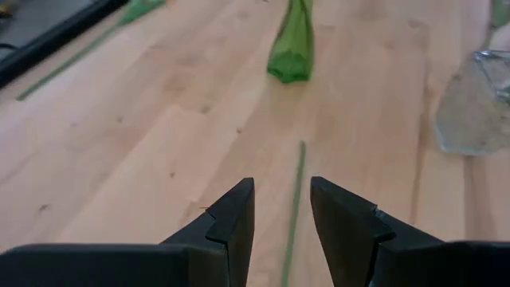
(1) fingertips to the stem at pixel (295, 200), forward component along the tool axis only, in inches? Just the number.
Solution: 4.7
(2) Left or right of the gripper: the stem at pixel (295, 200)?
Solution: right
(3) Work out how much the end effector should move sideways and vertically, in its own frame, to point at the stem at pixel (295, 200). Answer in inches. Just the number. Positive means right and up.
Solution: [1.0, -3.1]
